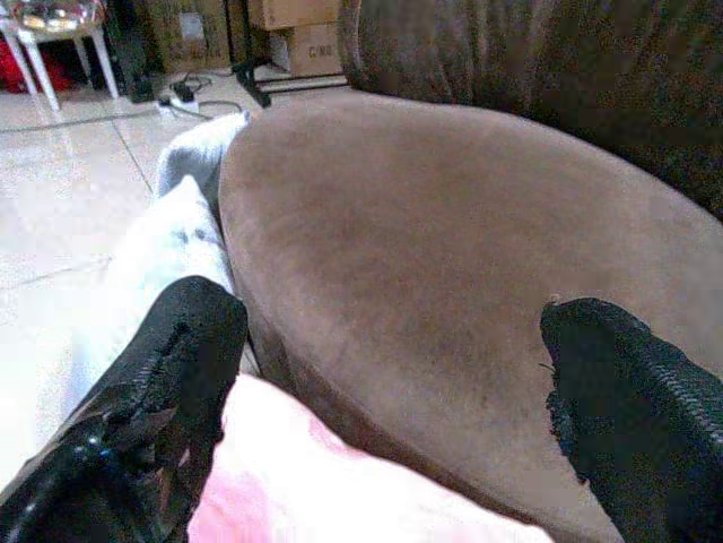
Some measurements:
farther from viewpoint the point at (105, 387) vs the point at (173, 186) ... the point at (173, 186)
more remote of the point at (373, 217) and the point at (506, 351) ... the point at (373, 217)
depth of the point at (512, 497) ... 26.6 cm
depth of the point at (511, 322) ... 32.5 cm
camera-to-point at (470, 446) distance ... 27.8 cm
